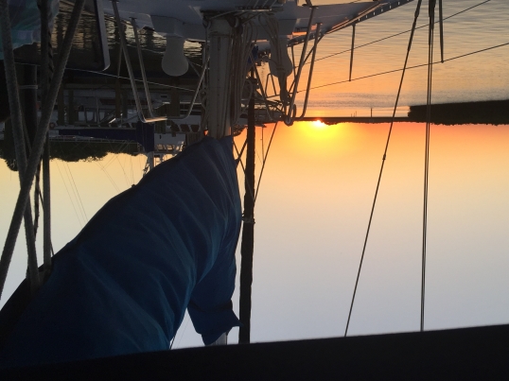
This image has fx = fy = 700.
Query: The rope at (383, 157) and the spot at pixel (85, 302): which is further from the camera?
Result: The rope at (383, 157)
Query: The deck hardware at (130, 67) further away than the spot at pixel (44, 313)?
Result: Yes
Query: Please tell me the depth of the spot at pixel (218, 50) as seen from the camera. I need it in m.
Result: 5.11m
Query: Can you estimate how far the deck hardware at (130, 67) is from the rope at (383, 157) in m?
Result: 1.81m
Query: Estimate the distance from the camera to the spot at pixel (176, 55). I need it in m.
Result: 5.77m
